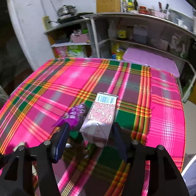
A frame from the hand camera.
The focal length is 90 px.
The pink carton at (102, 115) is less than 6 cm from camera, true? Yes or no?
no
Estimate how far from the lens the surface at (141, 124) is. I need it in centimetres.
15.7 cm
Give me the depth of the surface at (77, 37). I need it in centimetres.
79.9 cm
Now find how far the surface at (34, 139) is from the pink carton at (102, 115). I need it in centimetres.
16.0 cm
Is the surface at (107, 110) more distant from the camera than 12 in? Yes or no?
no
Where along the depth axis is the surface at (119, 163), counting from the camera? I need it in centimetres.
11.8 cm
